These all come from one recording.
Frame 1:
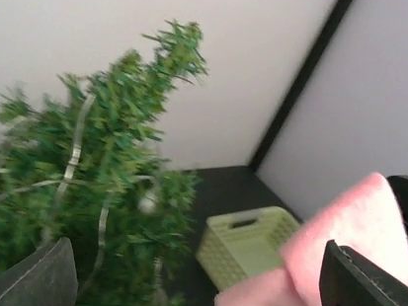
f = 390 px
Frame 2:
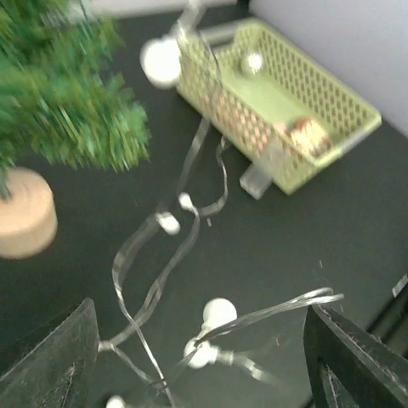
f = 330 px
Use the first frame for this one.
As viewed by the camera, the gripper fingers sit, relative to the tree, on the right.
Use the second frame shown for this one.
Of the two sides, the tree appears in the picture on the left.
